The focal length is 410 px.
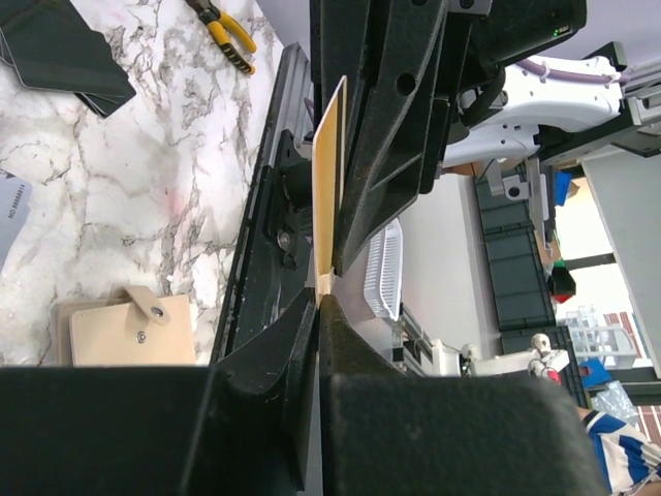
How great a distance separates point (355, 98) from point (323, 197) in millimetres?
60

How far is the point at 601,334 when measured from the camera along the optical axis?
89.12 inches

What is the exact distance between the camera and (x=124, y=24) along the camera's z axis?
372 mm

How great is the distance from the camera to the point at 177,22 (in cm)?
44.0

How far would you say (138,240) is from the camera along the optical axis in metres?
0.341

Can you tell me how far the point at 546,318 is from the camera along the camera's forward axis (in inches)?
86.91

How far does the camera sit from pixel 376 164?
0.532 ft

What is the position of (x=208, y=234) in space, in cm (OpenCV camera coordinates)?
(-13.1, -2.0, 42.2)

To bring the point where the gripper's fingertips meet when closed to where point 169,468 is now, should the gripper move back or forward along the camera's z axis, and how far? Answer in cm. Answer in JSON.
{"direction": "back", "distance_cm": 11.7}

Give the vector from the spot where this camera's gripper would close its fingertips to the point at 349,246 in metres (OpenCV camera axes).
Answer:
(0.013, -0.021, 0.011)

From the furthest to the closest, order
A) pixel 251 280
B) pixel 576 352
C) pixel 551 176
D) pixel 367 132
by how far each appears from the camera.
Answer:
1. pixel 576 352
2. pixel 551 176
3. pixel 251 280
4. pixel 367 132

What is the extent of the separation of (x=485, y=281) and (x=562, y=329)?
0.520m

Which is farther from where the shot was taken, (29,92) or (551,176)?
(551,176)

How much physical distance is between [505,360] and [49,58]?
105.3cm

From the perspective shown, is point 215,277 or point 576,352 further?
point 576,352

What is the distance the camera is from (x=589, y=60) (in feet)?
1.296

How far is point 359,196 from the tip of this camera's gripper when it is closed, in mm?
45

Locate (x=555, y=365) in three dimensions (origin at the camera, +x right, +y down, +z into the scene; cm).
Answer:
(50.3, 25.5, 91.0)

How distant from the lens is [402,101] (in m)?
0.163

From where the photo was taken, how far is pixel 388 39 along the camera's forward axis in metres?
0.161

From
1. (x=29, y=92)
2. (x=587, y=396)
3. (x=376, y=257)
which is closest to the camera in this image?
(x=29, y=92)

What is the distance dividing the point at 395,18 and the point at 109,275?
10.69 inches

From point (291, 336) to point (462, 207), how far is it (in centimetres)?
297.9

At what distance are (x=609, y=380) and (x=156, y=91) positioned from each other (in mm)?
2392

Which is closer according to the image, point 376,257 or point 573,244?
point 376,257

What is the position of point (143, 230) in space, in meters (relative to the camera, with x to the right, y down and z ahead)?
(-0.164, -0.019, 0.348)

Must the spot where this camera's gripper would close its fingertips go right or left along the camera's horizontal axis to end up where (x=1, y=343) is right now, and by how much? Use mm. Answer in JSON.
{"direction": "left", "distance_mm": 191}
